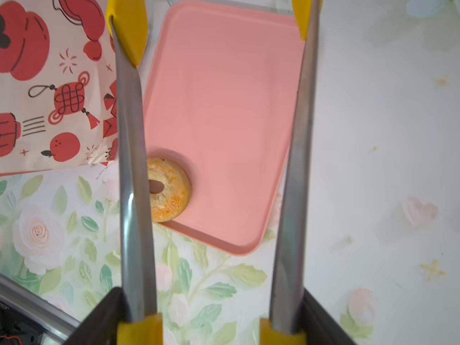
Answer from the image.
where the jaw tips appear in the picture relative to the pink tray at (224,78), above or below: Below.
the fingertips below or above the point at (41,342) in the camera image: Above.
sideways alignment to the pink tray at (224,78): Right 2.1 centimeters.
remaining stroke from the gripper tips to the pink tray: 28.8 centimeters.
